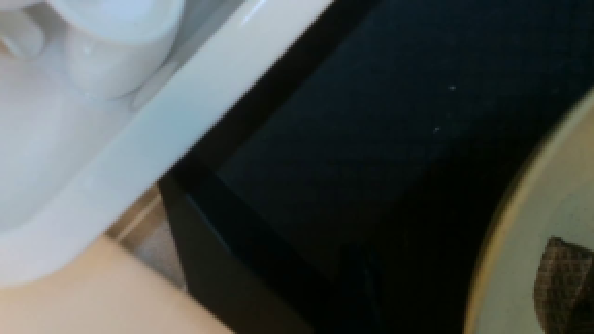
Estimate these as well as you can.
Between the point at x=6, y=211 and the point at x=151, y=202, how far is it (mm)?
roughly 79mm

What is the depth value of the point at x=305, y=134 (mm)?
roughly 186mm

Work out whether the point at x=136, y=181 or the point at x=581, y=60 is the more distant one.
the point at x=581, y=60

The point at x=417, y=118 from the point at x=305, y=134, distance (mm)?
roughly 52mm

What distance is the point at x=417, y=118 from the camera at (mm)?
roughly 191mm

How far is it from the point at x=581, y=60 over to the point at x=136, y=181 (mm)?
roughly 202mm

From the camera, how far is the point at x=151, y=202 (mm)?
roughly 186mm

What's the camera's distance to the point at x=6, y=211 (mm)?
roughly 108mm

